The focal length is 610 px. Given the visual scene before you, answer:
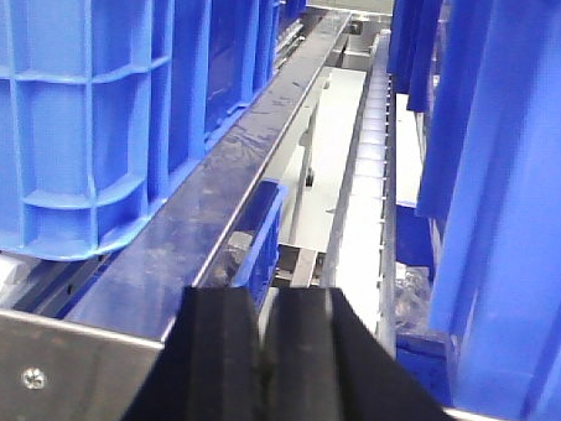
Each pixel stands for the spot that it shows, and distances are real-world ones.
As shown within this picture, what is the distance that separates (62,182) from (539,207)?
0.629 feet

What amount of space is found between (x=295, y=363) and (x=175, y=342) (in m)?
0.018

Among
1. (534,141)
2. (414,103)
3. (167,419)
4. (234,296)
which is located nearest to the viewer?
(167,419)

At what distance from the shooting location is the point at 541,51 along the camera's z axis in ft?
0.578

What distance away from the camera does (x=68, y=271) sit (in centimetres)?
29.5

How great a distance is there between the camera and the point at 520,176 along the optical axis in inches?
7.65

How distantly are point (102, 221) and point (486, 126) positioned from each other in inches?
6.69

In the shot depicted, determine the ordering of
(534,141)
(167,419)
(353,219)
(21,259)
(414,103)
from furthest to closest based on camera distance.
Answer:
1. (414,103)
2. (353,219)
3. (21,259)
4. (534,141)
5. (167,419)

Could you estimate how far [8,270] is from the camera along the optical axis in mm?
276

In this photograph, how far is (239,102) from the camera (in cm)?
50.5

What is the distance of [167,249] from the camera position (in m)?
0.280

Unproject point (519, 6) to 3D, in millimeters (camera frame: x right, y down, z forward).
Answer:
(73, -62, 187)

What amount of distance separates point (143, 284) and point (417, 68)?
35.3 cm

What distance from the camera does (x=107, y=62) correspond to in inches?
9.99

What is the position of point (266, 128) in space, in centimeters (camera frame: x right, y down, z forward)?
(-1.0, -6.0, 44.4)

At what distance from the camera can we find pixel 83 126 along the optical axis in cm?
25.7

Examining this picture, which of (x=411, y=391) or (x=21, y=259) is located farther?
(x=21, y=259)

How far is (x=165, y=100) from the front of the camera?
1.027 ft

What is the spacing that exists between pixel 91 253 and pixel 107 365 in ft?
0.232

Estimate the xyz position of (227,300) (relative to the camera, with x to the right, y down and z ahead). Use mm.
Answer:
(-9, 15, 104)

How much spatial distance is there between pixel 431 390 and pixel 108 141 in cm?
18.0

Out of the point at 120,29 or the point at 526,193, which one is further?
the point at 120,29

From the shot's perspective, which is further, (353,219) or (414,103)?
(414,103)
